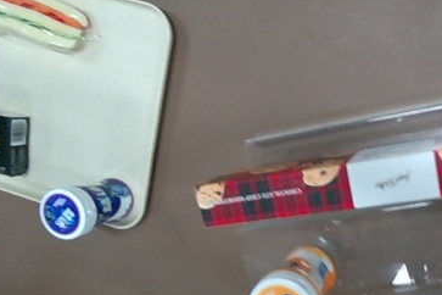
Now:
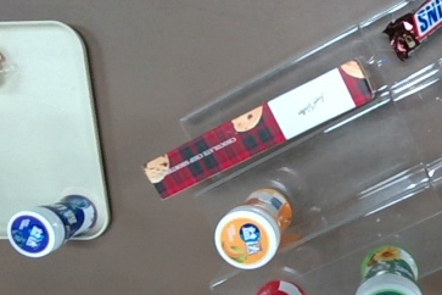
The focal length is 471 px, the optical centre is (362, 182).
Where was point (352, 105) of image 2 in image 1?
[437, 195]
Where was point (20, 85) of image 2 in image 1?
[97, 56]
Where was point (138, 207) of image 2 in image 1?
[175, 212]
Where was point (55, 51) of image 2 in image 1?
[142, 33]
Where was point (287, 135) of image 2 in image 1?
[357, 205]
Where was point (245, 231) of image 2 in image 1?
out of view
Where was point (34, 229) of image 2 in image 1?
[67, 211]
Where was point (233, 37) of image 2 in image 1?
[325, 71]
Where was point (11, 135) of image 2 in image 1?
[74, 102]
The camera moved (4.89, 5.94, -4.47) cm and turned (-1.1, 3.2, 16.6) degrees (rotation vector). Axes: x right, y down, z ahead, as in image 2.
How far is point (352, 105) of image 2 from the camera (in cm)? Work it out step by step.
Same point in image 1: (437, 195)
Lens distortion: small
Corrected for the turn = (437, 195) rotated by (1.1, -3.2, -16.6) degrees = (410, 168)
Parallax in y = 168 − 105 = 63 px
Pixels from centre = 168 − 182 = -14 px
Depth = (focal length × move down − pixels from centre × move ahead) ÷ parallax = (471 × 5.94 − (-14) × (-4.47)) ÷ 63 = (2797.74 − 62.58) ÷ 63 = 2735.16 ÷ 63 = 43.4 cm
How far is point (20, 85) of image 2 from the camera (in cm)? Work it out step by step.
Same point in image 1: (97, 56)
Lens distortion: too large to triangulate
Depth ≈ 56.2 cm
